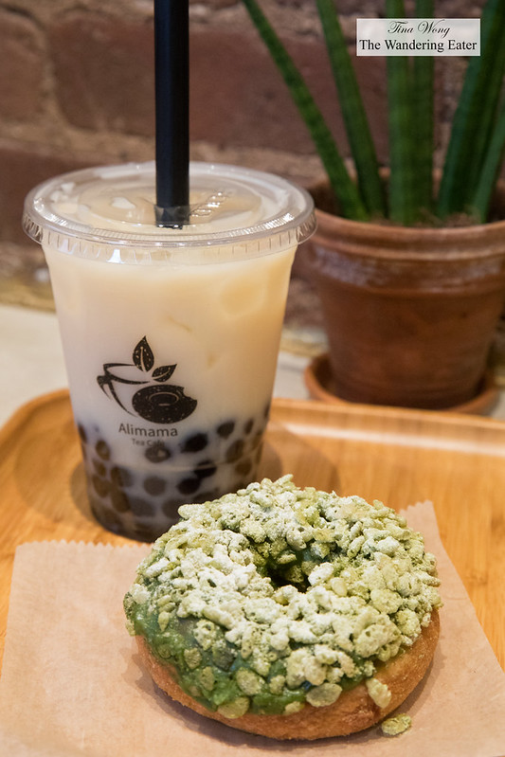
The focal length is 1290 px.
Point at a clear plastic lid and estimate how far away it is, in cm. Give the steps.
Location: (134, 227)
Opposite edges: (23, 216), (313, 216)
Span in the image = 313 - 23 = 290 px
Actual span ~ 9.7 cm
Distance from the camera = focal length * actual span / span in the image = 1290 * 9.7 / 290 = 43.1 cm
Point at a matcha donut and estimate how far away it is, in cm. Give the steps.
Location: (286, 609)
Opposite edges: (124, 606), (437, 615)
Span in the image = sqrt((437 - 124)**2 + (615 - 606)**2) = 313 px
Actual span ~ 9.2 cm
Distance from the camera = focal length * actual span / span in the image = 1290 * 9.2 / 313 = 37.9 cm
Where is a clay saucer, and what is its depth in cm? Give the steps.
Location: (327, 392)
Opposite edges: (304, 379), (495, 400)
Span in the image = sqrt((495 - 304)**2 + (400 - 379)**2) = 192 px
Actual span ~ 8.7 cm
Distance from the camera = focal length * actual span / span in the image = 1290 * 8.7 / 192 = 58.5 cm
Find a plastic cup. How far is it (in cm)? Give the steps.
Location: (169, 328)
Opposite edges: (157, 535), (194, 163)
Span in the image = sqrt((194 - 157)**2 + (535 - 163)**2) = 374 px
Actual span ~ 12.6 cm
Distance from the camera = focal length * actual span / span in the image = 1290 * 12.6 / 374 = 43.5 cm
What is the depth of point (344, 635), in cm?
36.6
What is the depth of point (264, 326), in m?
0.441
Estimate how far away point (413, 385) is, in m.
0.554
